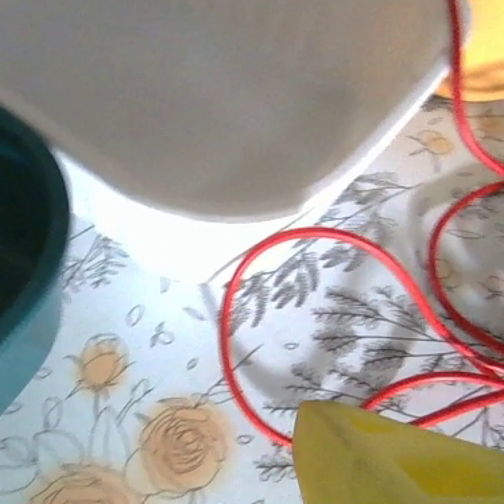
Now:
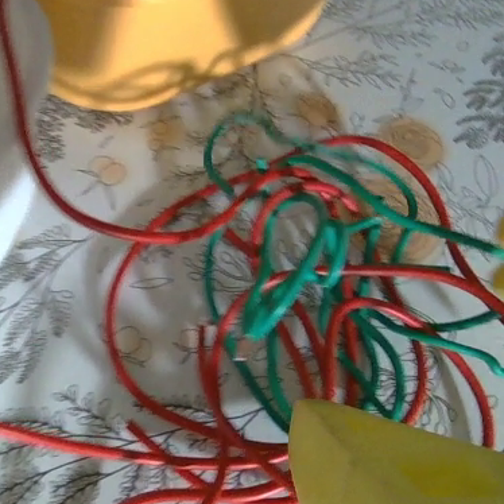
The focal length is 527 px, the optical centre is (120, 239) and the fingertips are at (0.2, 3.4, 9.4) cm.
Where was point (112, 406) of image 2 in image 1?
[420, 310]
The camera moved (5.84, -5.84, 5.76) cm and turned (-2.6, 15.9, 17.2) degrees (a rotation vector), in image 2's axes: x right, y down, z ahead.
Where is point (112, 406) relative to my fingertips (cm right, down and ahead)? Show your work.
Same point in image 1: (420, 310)
Lens distortion: small
Without the rotation = (420, 310) rotated by (2.6, -15.9, -17.2) degrees = (254, 218)
Disparity in y = 218 - 406 = -188 px
Pixels from centre = 218 - 239 = -21 px
Depth = (focal length · move down - pixels from centre · move ahead) / disparity = (527 · (-5.84) - (-21) · 5.76) / (-188) = (-3077.68 - (-120.96)) / (-188) = -2956.72 / (-188) = 15.7 cm
Right of the camera = (x - centre x) · depth / focal length = (112 - 120) · 15.7 / 527 = -0.2 cm
Down from the camera = (y - centre y) · depth / focal length = (406 - 239) · 15.7 / 527 = 5.0 cm
Offset = (right, down, depth) - fingertips = (-0.2, 5.0, 15.7) - (0.2, 3.4, 9.4) = (-0.4, 1.6, 6.3) cm
Between the fingers? no
